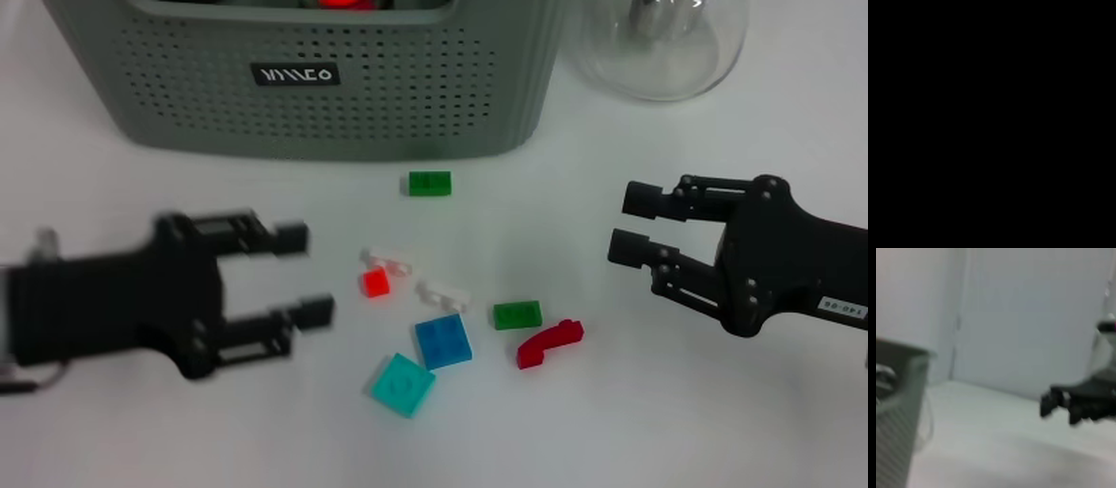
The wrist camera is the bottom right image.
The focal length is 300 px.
- the point at <1069, 325> distance from viewpoint: 852 mm.
- the point at <1084, 480> vs the point at <926, 346> closest: The point at <1084, 480>.
- more distant: the point at <1012, 389> or the point at <979, 425>: The point at <1012, 389>.
- viewer distance to the point at <894, 312>: 641 mm.
